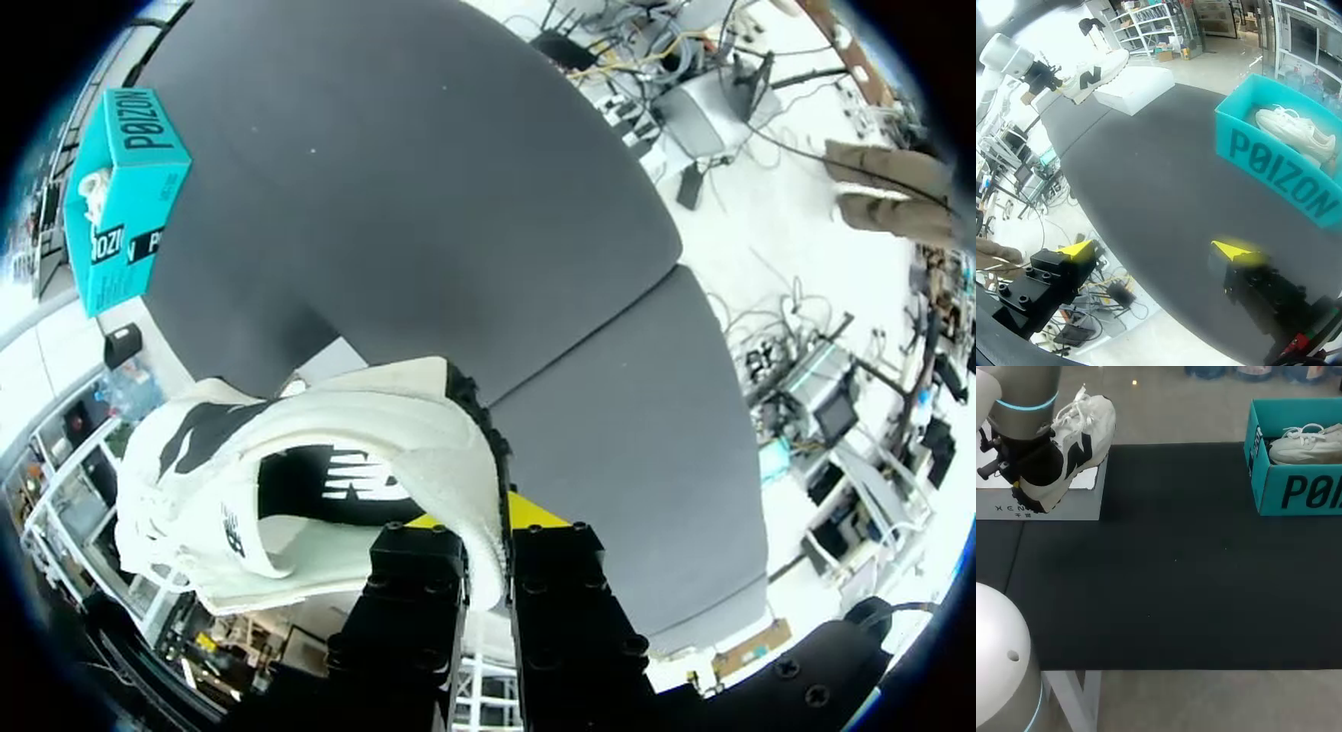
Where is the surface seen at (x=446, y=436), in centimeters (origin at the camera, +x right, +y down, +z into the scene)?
(-1.3, 2.0, 10.2)

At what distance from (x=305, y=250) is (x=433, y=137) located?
7.60 inches

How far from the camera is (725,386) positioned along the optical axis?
0.367 meters

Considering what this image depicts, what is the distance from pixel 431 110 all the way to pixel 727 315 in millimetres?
1323

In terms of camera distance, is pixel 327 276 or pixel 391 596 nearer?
pixel 391 596

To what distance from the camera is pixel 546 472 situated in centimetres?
43.1

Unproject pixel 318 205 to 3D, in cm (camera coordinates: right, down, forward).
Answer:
(-19.4, -19.2, 29.2)

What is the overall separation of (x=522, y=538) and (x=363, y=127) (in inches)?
15.28

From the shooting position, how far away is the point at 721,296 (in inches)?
40.52

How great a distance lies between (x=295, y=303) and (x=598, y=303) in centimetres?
36.0

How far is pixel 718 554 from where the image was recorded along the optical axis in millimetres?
552

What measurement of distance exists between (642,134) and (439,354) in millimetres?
931

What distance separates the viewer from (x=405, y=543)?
0.256ft

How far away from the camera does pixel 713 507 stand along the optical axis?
473 mm

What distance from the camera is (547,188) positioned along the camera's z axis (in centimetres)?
28.4

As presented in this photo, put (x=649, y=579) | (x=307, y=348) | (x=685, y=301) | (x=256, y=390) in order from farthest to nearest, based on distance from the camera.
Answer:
1. (x=649, y=579)
2. (x=256, y=390)
3. (x=307, y=348)
4. (x=685, y=301)

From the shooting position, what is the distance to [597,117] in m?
0.245

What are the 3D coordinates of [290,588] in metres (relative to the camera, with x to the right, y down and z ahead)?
(-0.081, 0.088, 0.092)

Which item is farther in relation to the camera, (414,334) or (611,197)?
(414,334)

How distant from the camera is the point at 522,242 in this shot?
0.310m

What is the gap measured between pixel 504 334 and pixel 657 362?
0.635 ft

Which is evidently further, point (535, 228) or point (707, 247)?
point (707, 247)

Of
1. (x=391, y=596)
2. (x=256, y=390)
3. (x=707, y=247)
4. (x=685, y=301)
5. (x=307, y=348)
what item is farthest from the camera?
(x=707, y=247)
